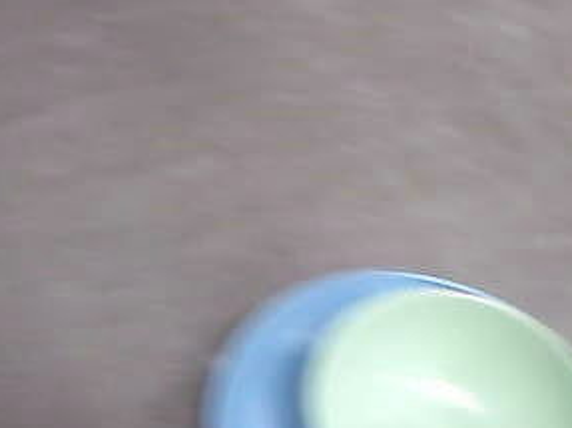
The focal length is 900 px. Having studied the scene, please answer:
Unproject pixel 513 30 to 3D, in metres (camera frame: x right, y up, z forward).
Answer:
(0.183, 0.148, 0.723)

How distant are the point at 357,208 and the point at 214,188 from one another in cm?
8.6

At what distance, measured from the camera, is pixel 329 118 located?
0.606m

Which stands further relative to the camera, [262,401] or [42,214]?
[42,214]

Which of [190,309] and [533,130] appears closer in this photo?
[190,309]

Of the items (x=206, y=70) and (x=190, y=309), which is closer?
(x=190, y=309)

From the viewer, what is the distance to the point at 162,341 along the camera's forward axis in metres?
0.459

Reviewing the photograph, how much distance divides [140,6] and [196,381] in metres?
0.318

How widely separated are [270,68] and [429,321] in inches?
10.17

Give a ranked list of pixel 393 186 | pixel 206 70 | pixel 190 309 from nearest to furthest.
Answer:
1. pixel 190 309
2. pixel 393 186
3. pixel 206 70

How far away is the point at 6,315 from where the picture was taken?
45.7 centimetres

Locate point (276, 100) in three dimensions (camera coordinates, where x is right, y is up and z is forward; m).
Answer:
(-0.006, 0.075, 0.610)

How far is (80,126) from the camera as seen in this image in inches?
22.20

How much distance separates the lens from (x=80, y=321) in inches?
18.12

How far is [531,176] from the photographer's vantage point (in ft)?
1.947

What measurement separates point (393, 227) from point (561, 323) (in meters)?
0.114

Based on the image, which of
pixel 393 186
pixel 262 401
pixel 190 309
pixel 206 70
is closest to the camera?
pixel 262 401

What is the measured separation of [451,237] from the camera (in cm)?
54.1

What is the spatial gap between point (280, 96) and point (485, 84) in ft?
0.522

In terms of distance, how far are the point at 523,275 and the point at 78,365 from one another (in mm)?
255

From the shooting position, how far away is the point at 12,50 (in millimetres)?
604

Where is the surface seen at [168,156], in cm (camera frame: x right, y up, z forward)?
(-7.0, 3.4, 55.6)

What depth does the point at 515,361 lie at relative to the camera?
0.441 metres
